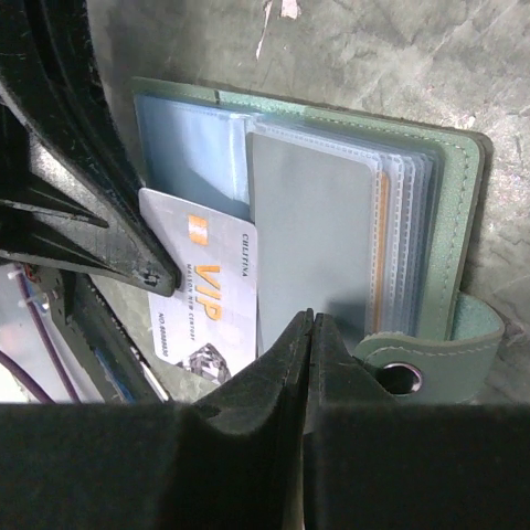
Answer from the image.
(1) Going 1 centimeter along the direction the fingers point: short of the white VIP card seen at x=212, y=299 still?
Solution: Yes
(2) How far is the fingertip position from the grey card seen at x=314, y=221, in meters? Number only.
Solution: 0.032
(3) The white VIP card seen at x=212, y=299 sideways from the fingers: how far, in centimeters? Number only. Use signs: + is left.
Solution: +4.3
